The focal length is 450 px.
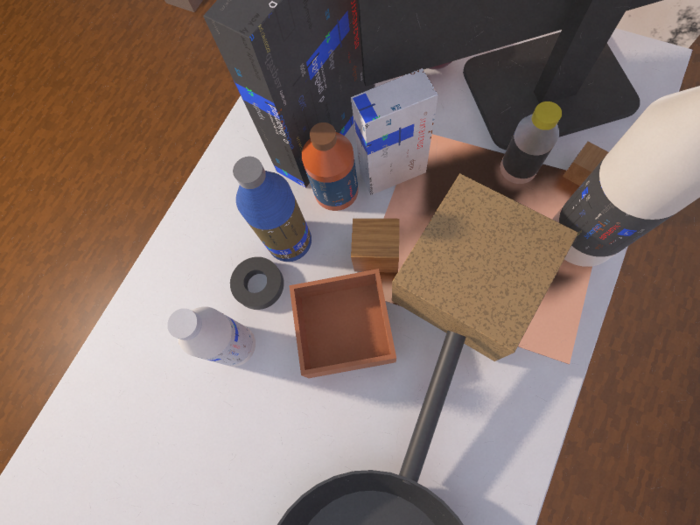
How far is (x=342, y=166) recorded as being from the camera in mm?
551

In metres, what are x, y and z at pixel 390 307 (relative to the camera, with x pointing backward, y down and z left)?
(-0.599, 0.060, -0.054)

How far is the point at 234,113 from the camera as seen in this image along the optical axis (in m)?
0.71

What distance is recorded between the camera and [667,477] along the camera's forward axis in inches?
50.91

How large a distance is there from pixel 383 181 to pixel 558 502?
1180 millimetres

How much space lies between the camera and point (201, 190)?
2.219ft

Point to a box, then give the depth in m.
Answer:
[395,129], 0.519 m

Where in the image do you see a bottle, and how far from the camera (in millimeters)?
(212, 336), 474 millimeters

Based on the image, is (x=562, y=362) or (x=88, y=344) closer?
(x=562, y=362)

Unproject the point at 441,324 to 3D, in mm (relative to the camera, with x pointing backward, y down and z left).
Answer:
(-552, 75, -111)

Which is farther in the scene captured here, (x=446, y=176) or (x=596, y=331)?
(x=446, y=176)

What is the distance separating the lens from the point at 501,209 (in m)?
0.52

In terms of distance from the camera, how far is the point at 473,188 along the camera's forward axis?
0.53 m

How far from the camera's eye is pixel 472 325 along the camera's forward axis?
19.11 inches

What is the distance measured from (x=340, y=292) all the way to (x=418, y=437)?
0.673 ft

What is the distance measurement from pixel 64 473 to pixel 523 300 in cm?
59.5

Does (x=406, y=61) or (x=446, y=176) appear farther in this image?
(x=446, y=176)

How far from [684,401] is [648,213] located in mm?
1248

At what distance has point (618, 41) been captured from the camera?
2.288 ft
